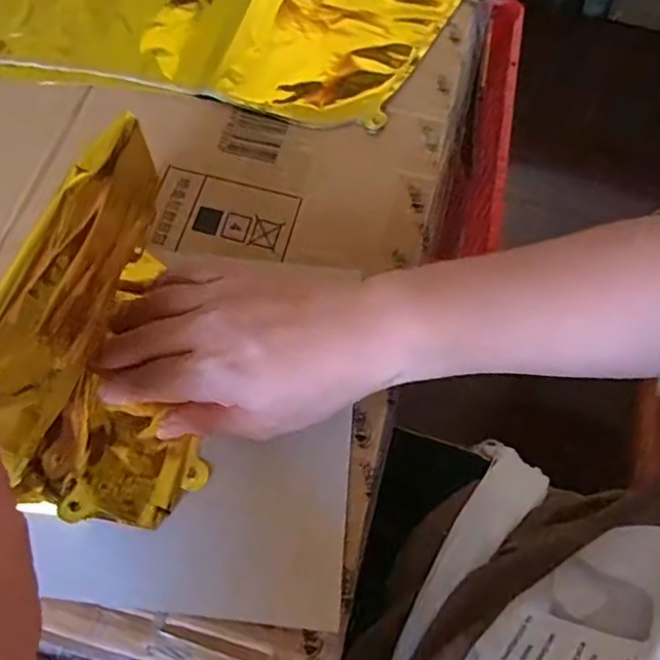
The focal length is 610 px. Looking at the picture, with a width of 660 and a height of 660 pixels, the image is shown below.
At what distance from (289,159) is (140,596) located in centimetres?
27.2

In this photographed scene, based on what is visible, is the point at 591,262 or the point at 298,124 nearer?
the point at 591,262

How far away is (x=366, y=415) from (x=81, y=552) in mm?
158

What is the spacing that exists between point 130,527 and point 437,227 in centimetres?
24.9

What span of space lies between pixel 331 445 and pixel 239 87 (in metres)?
0.257

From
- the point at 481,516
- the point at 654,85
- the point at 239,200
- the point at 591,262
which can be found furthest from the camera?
the point at 654,85

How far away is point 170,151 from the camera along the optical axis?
0.388 meters

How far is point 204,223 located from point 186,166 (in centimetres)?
4.6

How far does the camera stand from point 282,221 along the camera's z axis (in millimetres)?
375

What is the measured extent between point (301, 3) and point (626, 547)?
41.8cm

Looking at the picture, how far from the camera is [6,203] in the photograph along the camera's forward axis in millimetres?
362

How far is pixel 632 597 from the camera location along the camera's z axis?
0.313 metres

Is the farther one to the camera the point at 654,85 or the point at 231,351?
the point at 654,85

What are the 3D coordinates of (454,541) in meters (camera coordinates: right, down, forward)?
(0.092, 0.158, 0.466)

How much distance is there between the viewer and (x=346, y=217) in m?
0.383

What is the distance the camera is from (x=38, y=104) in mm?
398

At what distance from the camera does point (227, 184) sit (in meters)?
0.384

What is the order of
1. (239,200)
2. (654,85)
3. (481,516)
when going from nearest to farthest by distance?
(239,200), (481,516), (654,85)

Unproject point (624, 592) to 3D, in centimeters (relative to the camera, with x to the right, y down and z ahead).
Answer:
(14.8, 13.2, 32.0)

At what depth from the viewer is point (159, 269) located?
0.356 meters

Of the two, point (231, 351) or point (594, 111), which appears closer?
point (231, 351)

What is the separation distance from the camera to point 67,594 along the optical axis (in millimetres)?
277

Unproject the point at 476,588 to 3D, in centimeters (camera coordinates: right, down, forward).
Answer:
(9.1, 16.3, 39.4)
